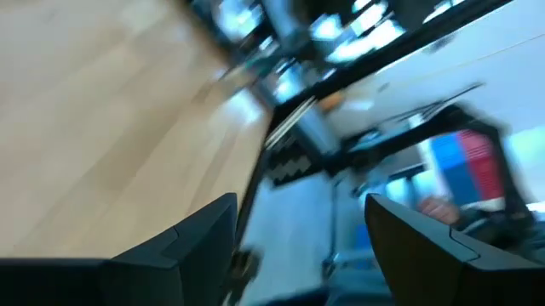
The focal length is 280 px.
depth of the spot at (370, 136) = 3.47m
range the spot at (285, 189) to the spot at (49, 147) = 1.92m
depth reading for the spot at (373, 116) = 3.58m
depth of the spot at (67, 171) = 0.31m
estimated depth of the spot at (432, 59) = 3.01m
